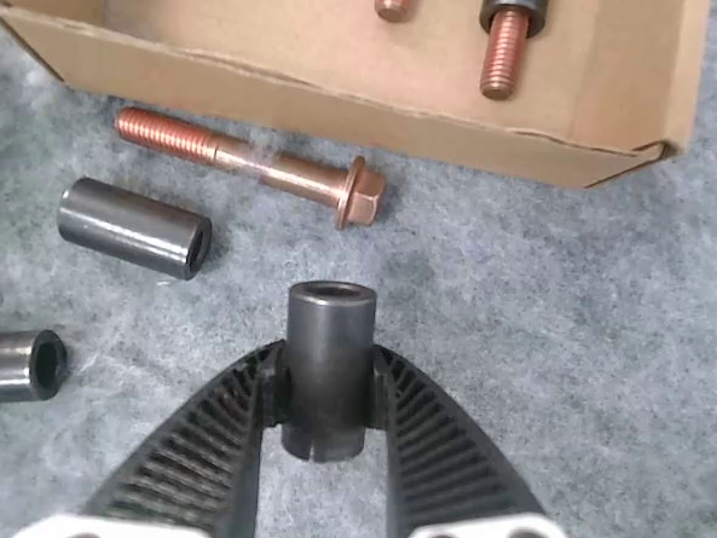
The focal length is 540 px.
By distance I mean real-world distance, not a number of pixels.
- need distance pixel <178, 12> to pixel <90, 32>
Reply in plain English.
- That's roughly 5.4 cm.
- At what distance from the camera does pixel <498, 501> appear? Reply in plain English.
- The camera is 8.4 cm from pixel <498, 501>.
- Out of pixel <178, 12> and pixel <45, 366>, which one is the farther away? Reply in plain English.
- The more distant is pixel <178, 12>.
- Pixel <90, 32>: less than 8 cm from camera? Yes or no?
- no
